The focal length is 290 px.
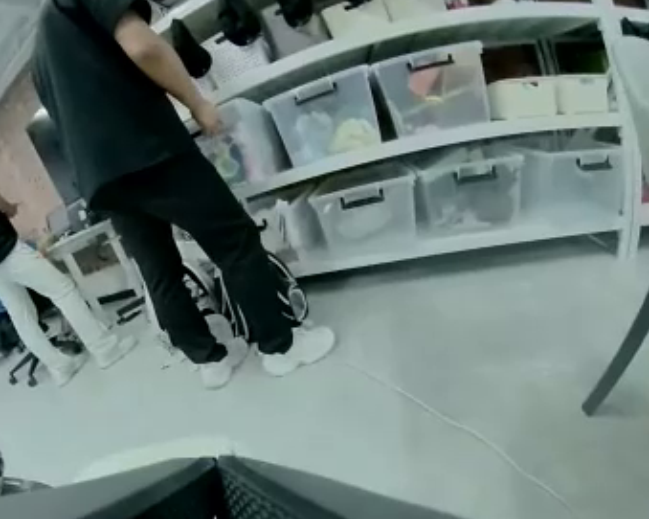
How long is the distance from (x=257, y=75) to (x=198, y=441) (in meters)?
1.334

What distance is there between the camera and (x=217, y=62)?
104.6cm

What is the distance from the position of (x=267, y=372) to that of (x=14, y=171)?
3.290 meters

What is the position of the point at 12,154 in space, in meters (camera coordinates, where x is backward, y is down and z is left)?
(-1.778, -1.284, 2.909)

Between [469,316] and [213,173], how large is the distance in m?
0.963

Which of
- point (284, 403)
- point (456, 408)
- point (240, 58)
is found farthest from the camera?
point (240, 58)

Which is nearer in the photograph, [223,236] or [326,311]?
[223,236]

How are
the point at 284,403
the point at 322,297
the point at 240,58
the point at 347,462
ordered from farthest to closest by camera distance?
the point at 322,297 → the point at 240,58 → the point at 284,403 → the point at 347,462

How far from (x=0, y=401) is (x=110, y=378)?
109.5 centimetres

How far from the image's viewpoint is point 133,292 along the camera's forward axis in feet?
7.377

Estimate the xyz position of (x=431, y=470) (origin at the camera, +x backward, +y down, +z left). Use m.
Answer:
(-0.571, 0.448, -0.275)

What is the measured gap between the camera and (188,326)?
2.843 feet

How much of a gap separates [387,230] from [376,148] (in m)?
0.326

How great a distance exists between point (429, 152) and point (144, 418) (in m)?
1.599

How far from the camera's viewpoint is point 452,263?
1426 millimetres

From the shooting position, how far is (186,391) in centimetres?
92.5

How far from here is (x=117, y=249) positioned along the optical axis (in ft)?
6.438

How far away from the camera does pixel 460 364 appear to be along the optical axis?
0.855m

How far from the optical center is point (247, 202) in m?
1.294

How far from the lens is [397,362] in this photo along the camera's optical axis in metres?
0.908

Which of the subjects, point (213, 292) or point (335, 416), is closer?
point (335, 416)

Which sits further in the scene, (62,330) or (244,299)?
(62,330)

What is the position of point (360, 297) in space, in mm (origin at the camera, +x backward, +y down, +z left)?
(-1312, 164, -162)
